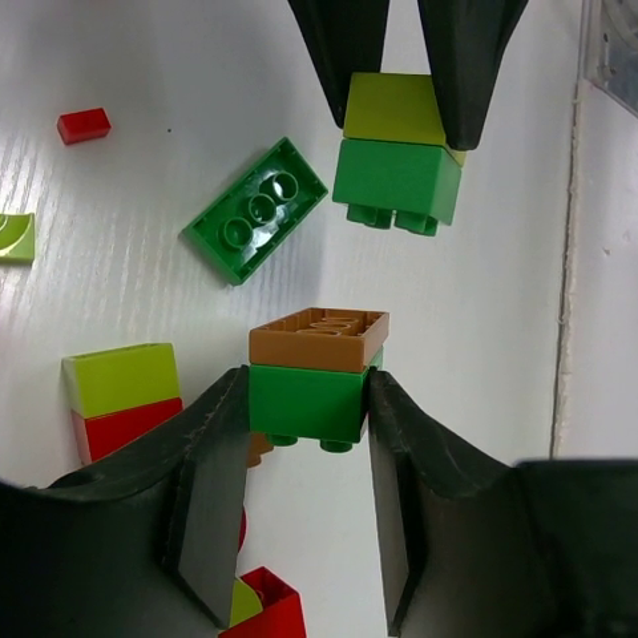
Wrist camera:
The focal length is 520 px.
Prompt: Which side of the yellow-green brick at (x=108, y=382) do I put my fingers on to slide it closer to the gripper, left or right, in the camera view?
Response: left

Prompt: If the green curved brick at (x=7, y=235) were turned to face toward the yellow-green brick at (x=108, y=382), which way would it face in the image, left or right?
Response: right

